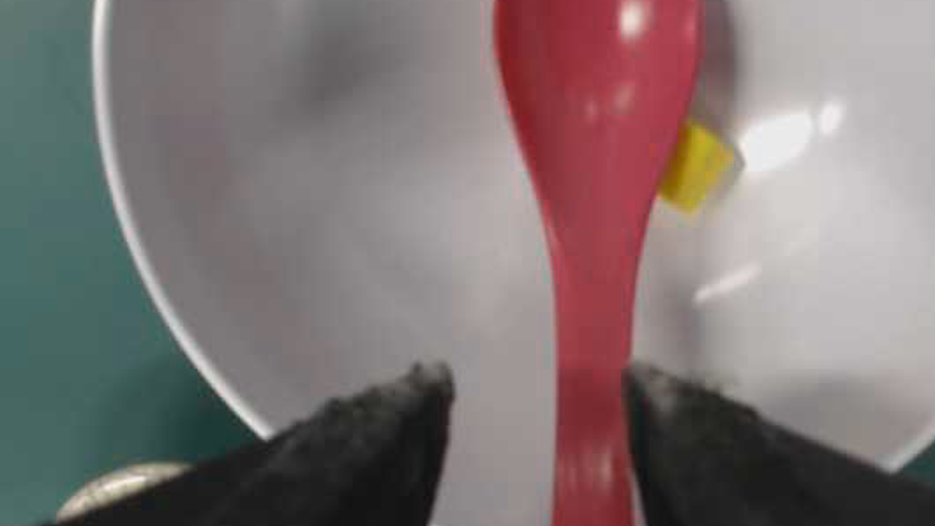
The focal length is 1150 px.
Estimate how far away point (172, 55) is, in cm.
18.3
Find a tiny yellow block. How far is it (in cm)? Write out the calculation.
Pixel: (701, 165)
Edge pixels: (679, 209), (716, 135)
Size in pixels = sqrt((716 - 679)**2 + (209 - 135)**2) = 83 px
Real size ~ 1.5 cm
Distance = focal length * real size / size in pixels = 1150 * 1.5 / 83 = 20.8 cm
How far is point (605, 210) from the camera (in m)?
0.21
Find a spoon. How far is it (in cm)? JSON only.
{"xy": [595, 129], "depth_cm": 21.3}
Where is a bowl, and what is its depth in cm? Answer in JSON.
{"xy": [320, 182], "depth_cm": 21.3}
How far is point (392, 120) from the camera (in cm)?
22.2
